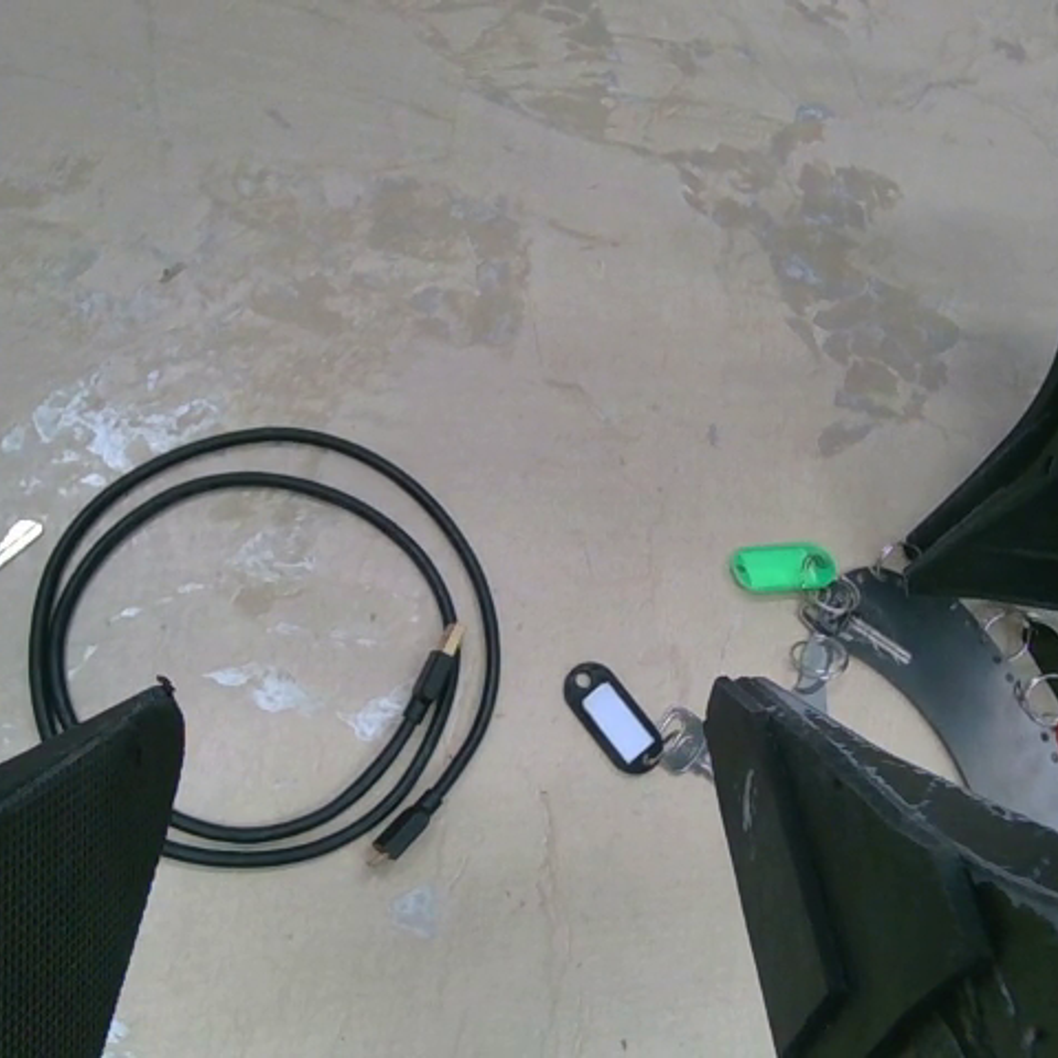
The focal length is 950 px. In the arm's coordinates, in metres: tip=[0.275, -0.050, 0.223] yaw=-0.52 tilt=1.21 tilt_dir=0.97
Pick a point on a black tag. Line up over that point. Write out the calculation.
Black tag: pixel (596, 695)
Going straight down, the gripper lands at: (355, 805)
Offset right in the picture ≈ 0.090 m
Offset up in the picture ≈ 0.044 m
Picture right, in the arm's axes = (cos(yaw), sin(yaw)) = (cos(-0.52), sin(-0.52)) = (0.868, -0.497)
Picture up, in the arm's axes = (-sin(yaw), cos(yaw)) = (0.497, 0.868)
Move = offset right * picture right + offset up * picture up = 0.090 * (0.868, -0.497) + 0.044 * (0.497, 0.868) = (0.100, -0.007) m
New position = tip + move = (0.275, -0.050) + (0.100, -0.007) = (0.375, -0.057) m
Length of the move = sqrt(0.100^2 + (-0.007)^2) = 0.100 m
Lined up already (within 0.02 m)? 0.100 >= 0.02, so no
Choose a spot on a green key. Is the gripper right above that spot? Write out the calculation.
Green key: pixel (779, 567)
Going straight down, the gripper lands at: (355, 805)
Offset right in the picture ≈ 0.173 m
Offset up in the picture ≈ 0.101 m
Picture right, in the arm's axes = (cos(yaw), sin(yaw)) = (cos(-0.52), sin(-0.52)) = (0.868, -0.497)
Picture up, in the arm's axes = (-sin(yaw), cos(yaw)) = (0.497, 0.868)
Move = offset right * picture right + offset up * picture up = 0.173 * (0.868, -0.497) + 0.101 * (0.497, 0.868) = (0.200, 0.002) m
New position = tip + move = (0.275, -0.050) + (0.200, 0.002) = (0.475, -0.048) m
Length of the move = sqrt(0.200^2 + 0.002^2) = 0.200 m
Lined up (within 0.02 m)? 0.200 >= 0.02, so no
